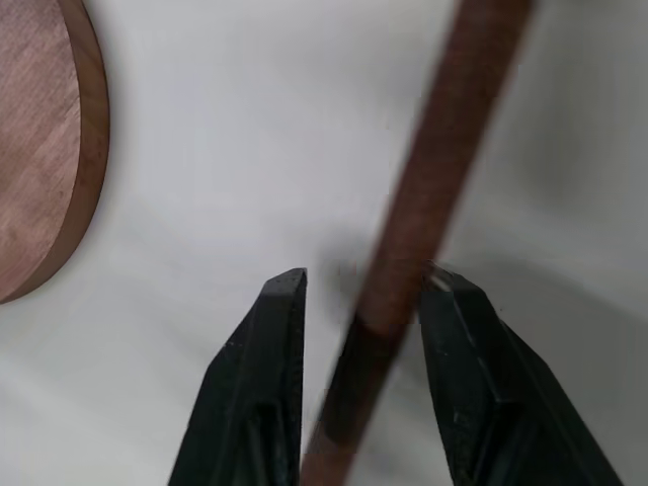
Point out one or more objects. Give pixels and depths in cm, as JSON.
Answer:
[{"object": "rod", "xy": [425, 191], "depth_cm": 7.8}]

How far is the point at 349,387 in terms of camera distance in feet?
0.299

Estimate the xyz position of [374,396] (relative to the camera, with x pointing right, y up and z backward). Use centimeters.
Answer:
(1.3, -3.5, -9.2)

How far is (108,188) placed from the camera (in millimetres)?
133

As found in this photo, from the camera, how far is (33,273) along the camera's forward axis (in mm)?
134

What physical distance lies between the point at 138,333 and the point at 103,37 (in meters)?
0.099

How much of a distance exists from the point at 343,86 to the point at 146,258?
0.085 m

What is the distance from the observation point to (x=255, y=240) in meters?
0.123

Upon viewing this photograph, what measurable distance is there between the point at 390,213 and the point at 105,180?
100mm

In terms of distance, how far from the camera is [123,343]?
14.4 centimetres

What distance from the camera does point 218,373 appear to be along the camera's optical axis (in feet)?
0.216

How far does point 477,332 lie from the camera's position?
6.8cm

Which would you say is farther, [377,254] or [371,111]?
[371,111]

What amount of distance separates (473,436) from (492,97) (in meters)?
0.059

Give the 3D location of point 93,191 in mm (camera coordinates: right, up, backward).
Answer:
(-74, 17, -130)

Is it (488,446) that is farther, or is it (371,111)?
(371,111)

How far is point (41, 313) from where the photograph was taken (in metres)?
0.148

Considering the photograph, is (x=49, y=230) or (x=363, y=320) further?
(x=49, y=230)
